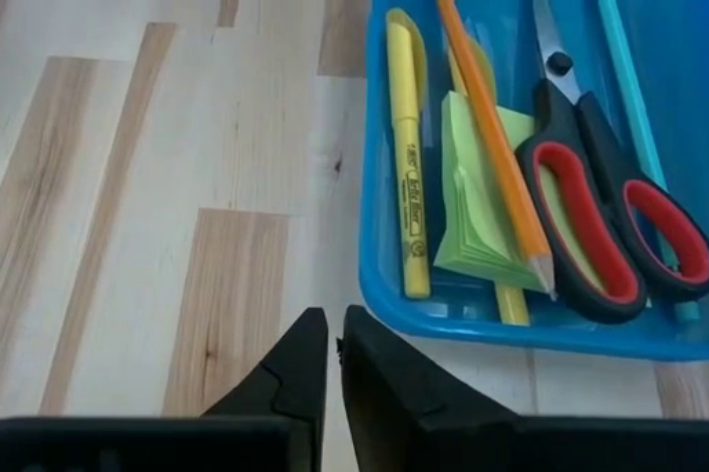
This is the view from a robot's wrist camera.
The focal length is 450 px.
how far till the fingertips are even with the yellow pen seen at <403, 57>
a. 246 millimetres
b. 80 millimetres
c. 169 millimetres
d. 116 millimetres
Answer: d. 116 millimetres
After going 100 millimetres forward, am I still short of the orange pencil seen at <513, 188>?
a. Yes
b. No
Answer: b. No
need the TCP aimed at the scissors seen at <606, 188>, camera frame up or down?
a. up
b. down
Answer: a. up
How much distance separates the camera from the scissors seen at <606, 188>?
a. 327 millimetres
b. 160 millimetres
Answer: b. 160 millimetres
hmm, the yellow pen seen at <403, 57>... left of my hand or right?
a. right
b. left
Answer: a. right
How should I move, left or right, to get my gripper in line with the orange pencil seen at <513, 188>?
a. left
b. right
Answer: b. right
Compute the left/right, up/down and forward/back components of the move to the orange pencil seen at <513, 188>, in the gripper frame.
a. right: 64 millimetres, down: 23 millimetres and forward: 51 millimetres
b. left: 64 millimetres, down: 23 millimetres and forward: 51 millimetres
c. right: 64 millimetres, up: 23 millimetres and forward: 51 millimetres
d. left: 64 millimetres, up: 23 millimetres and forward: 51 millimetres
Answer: c. right: 64 millimetres, up: 23 millimetres and forward: 51 millimetres
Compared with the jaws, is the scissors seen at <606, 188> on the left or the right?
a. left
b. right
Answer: b. right
